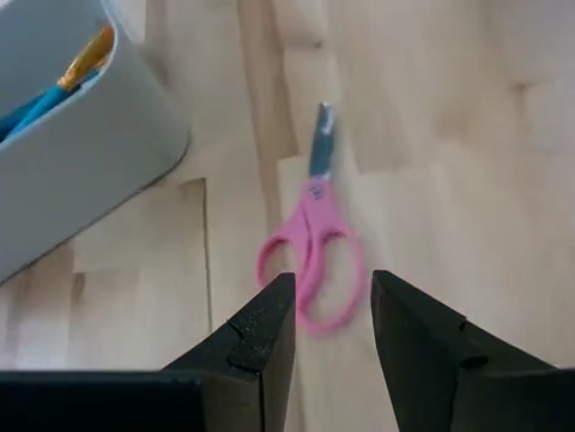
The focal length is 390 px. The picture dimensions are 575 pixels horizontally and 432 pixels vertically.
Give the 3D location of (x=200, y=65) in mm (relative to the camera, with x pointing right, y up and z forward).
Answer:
(-59, 102, 266)

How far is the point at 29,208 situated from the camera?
0.20m

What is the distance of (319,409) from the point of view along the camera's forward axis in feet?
0.58

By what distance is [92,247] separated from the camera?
9.36 inches

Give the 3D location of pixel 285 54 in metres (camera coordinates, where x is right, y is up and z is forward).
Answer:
(-0.001, 0.104, 0.251)

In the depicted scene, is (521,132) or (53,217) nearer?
(521,132)

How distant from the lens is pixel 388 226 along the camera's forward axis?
19.6 centimetres

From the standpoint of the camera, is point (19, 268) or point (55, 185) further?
point (19, 268)

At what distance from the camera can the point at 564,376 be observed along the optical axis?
0.04 meters

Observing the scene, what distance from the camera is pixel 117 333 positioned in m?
0.21

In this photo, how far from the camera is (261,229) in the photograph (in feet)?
0.70

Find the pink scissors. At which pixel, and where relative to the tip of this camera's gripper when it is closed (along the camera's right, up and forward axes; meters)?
(316, 246), offset (0.002, 0.005, 0.090)

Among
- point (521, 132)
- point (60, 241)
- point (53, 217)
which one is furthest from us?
point (60, 241)

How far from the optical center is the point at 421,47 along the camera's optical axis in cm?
22.8

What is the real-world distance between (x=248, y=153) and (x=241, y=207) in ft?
0.11

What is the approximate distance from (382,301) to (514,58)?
0.19 m

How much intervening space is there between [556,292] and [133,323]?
210 mm

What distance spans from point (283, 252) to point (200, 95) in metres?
0.12
